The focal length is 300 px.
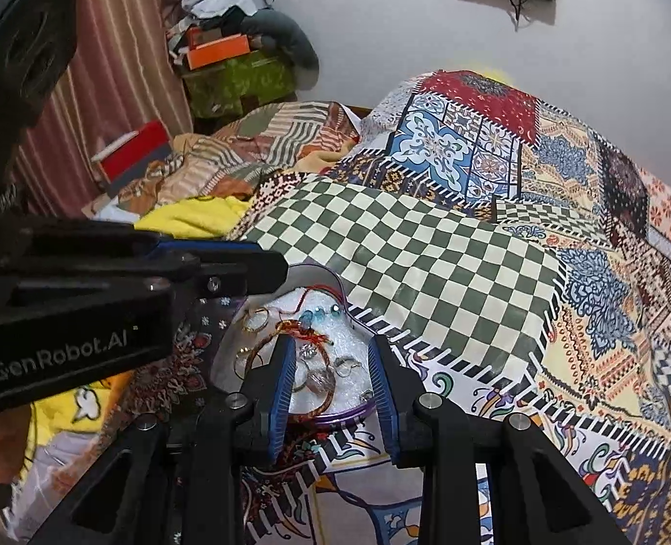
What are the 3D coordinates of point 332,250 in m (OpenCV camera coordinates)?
(-0.003, -0.017, 0.231)

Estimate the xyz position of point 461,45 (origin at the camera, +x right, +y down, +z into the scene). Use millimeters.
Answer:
(526, -932, 892)

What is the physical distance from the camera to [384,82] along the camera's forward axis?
1210mm

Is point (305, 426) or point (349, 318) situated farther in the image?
point (349, 318)

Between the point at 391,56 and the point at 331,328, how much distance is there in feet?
4.545

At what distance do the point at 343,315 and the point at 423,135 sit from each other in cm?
33.7

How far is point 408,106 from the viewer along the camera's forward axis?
1.439 feet

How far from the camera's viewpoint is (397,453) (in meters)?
0.067

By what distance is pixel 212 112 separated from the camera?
1291mm

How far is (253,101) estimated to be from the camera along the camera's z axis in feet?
3.226

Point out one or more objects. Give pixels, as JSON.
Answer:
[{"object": "brown bangle", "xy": [259, 352]}]

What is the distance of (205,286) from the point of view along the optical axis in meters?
0.090

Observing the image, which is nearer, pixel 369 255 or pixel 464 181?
pixel 369 255

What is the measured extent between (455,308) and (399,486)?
11.5 centimetres

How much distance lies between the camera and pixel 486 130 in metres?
0.427

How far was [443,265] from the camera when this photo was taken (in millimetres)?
202

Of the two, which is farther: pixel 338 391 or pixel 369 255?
pixel 369 255

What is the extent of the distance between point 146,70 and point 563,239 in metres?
1.782
